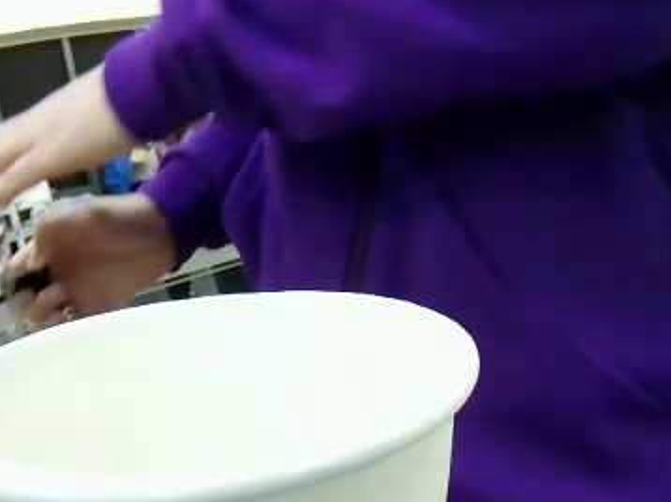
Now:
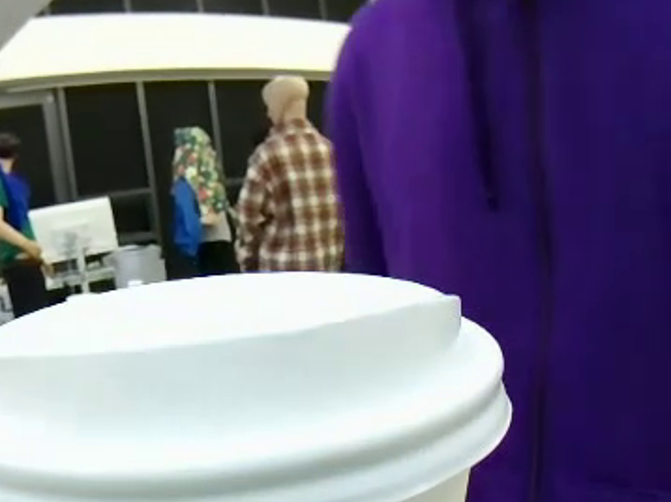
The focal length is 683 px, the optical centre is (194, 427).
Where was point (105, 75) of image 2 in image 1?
[29, 34]
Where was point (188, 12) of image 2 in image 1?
out of view
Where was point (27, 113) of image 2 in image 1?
out of view
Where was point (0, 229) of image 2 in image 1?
out of view
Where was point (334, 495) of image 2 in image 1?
moved
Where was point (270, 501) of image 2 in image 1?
moved
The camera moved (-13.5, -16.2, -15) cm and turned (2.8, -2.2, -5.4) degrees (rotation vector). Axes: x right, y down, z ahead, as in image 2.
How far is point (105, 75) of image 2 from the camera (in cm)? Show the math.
Match in image 1: (29, 34)
Lens distortion: too large to triangulate
Depth ~ 572.7 cm
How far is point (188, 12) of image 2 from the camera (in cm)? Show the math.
Match in image 1: out of view, so can't triangulate
Depth ~ 578.1 cm
